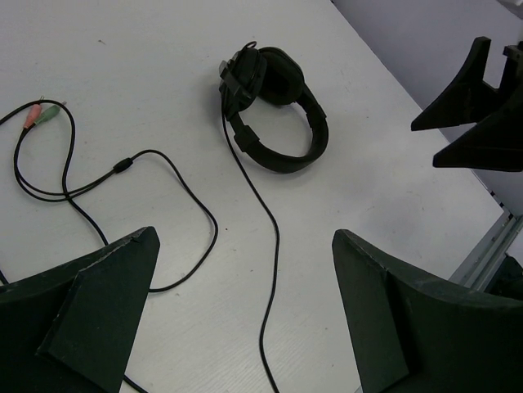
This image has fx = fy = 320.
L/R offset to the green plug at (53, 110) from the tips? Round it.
22 centimeters to the left
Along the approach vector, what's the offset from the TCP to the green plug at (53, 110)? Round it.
21 centimeters
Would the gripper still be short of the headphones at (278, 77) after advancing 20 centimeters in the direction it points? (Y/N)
Y
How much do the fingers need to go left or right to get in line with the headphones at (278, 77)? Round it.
4 centimeters to the right
